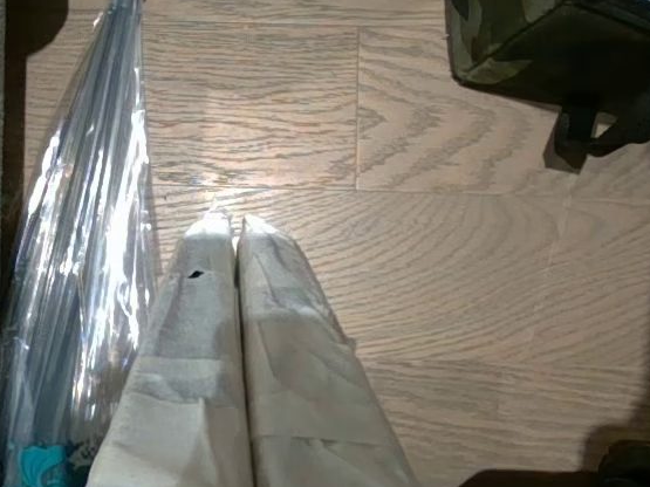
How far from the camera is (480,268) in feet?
2.06

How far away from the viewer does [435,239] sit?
62.4 centimetres

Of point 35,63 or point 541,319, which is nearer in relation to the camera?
point 35,63

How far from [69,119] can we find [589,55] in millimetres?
364

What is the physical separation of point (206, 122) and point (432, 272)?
0.696 feet

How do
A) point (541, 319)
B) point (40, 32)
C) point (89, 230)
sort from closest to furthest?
point (89, 230), point (40, 32), point (541, 319)

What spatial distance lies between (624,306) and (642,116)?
0.16 meters

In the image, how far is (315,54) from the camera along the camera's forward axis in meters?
0.62

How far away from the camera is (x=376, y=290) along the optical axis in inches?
24.13

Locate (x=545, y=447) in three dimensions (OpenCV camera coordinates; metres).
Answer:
(0.165, 0.159, 0.628)

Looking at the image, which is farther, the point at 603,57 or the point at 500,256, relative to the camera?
the point at 500,256

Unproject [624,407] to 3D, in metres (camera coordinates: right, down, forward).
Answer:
(0.225, 0.128, 0.640)

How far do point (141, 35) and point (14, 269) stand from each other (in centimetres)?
21.2

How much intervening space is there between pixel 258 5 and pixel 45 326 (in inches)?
11.95

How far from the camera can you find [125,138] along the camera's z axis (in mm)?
563

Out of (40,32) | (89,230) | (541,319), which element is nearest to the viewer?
(89,230)

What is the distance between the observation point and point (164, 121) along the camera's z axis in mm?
594

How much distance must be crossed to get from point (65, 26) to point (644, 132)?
427 mm

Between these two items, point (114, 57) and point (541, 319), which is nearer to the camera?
point (114, 57)

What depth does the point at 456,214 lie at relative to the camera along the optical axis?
0.63 metres

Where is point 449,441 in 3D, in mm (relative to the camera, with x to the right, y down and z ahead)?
(92, 155, 615)

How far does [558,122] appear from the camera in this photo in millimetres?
646

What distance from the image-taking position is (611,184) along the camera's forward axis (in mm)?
651
